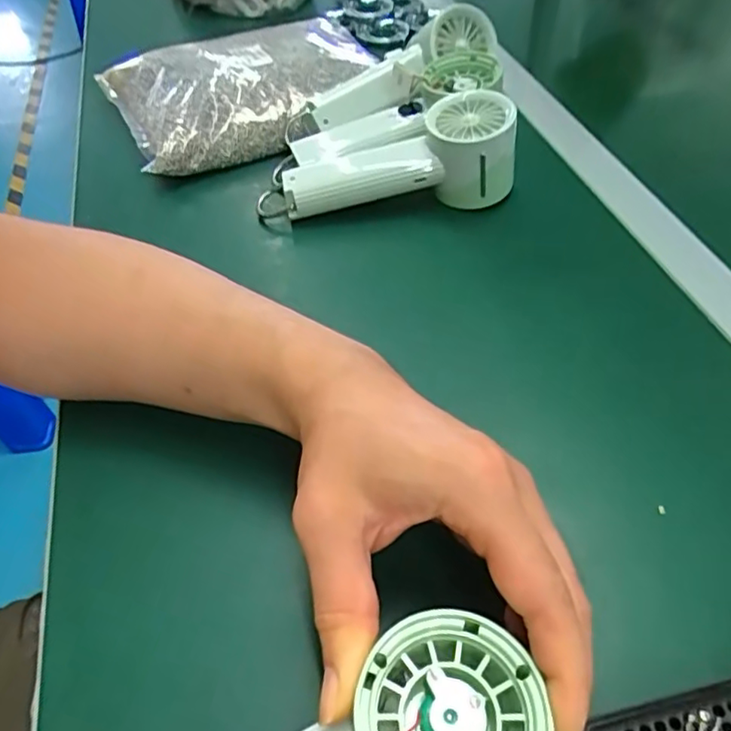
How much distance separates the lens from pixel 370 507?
0.719 ft

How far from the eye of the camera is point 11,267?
31.5 centimetres

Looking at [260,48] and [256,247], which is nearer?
[256,247]

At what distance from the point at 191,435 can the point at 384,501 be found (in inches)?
6.35

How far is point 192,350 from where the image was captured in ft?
0.923

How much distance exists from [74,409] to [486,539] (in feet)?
0.845

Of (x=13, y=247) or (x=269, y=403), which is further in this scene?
(x=13, y=247)

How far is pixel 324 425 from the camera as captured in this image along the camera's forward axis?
24.1cm

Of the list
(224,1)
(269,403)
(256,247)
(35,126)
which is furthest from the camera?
(35,126)

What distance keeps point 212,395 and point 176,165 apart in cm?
27.2

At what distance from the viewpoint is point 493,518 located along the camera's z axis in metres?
0.198

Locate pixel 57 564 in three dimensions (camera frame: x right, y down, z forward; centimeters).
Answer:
(-14.8, 9.6, 28.8)

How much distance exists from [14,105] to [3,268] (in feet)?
8.590

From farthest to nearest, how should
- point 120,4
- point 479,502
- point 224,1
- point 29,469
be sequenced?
point 29,469 > point 120,4 > point 224,1 > point 479,502

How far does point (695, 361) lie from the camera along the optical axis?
38.2 centimetres

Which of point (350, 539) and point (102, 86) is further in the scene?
point (102, 86)

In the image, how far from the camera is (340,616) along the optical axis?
0.205m

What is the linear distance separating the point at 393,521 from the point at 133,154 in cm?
43.4

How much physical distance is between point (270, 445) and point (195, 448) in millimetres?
44

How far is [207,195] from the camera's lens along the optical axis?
1.661 feet

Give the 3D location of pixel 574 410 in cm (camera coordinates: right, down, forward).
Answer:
(15.7, 3.4, 44.8)

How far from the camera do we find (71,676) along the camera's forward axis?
257mm

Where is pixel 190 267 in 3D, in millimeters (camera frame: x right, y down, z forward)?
(-93, -52, 317)
